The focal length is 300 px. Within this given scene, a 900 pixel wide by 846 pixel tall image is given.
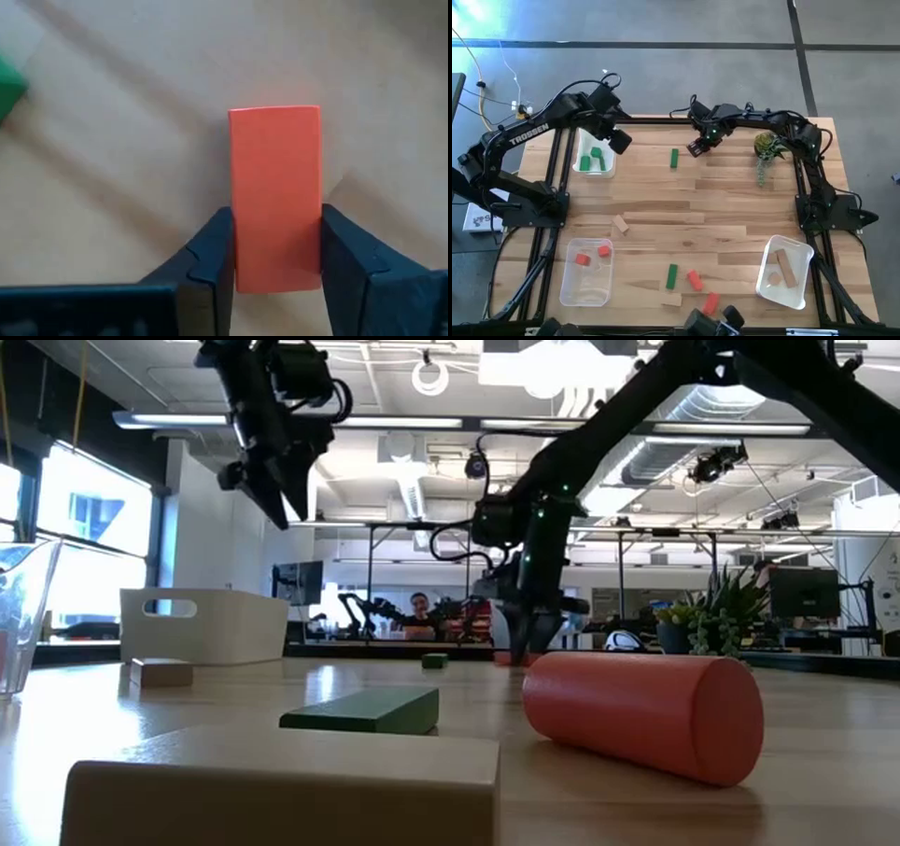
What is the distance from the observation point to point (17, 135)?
0.12 meters

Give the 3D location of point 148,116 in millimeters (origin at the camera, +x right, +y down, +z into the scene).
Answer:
(-26, -18, 109)

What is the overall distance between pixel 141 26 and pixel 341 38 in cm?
6.6

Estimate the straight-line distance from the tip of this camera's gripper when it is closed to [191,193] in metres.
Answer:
0.03

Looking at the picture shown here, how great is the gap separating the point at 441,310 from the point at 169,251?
0.307 feet

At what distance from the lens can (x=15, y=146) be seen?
4.64 inches

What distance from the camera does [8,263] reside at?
128 millimetres

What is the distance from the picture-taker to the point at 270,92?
0.10 metres

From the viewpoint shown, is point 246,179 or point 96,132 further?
point 96,132

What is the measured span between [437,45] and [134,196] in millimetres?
115

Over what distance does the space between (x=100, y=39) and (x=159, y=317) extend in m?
0.10

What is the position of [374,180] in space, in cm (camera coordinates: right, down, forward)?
(5.3, 0.4, 10.2)

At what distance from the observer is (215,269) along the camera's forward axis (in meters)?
0.07

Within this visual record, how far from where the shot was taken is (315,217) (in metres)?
0.09

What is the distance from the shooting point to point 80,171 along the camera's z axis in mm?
116

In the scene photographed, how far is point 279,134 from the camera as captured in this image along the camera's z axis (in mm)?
90

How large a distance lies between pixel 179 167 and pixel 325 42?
6.5cm

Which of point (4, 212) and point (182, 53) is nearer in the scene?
point (182, 53)

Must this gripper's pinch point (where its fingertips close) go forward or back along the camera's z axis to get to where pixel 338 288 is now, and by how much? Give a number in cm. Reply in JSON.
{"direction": "back", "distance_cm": 3.0}

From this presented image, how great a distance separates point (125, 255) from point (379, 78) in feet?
0.37

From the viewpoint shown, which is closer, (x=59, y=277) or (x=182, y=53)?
(x=182, y=53)

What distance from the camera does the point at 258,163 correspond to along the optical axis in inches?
3.57

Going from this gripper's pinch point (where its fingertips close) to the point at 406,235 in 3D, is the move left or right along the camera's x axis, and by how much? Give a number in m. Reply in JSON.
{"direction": "right", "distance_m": 0.048}

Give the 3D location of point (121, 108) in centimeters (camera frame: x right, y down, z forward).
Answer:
(-3.6, -2.1, 10.9)

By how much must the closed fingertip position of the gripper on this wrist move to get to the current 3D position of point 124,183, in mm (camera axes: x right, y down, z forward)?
(-55, -13, 7)
